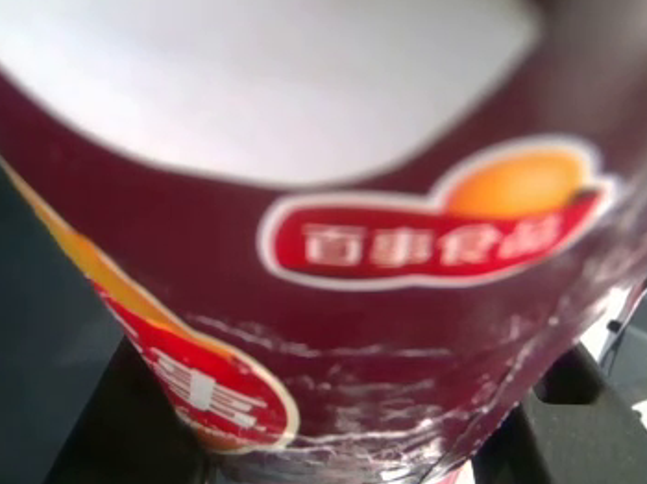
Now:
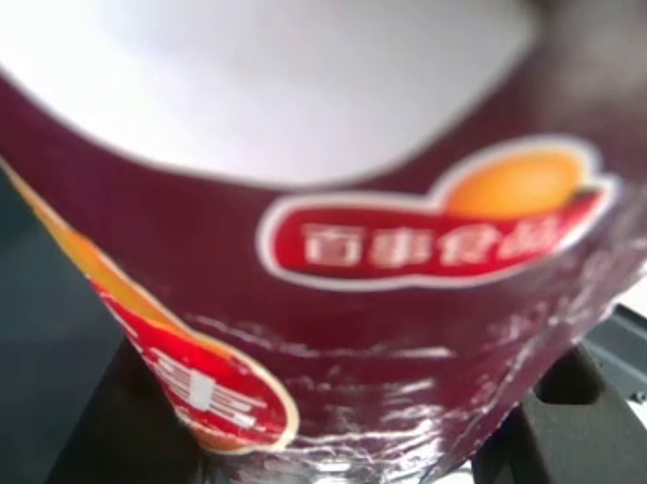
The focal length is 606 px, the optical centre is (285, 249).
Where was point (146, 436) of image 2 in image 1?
on the gripper
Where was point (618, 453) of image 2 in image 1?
on the gripper
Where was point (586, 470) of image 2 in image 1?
on the gripper
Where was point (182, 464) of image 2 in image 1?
on the gripper
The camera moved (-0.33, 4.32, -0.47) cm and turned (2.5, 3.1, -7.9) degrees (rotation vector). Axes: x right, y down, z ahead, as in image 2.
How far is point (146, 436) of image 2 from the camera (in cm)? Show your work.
Same point in image 1: it moves with the camera, so can't triangulate
Depth by eye ≈ 7.8 cm
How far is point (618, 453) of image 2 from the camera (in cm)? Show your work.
Same point in image 1: it moves with the camera, so can't triangulate
Depth by eye ≈ 7.5 cm
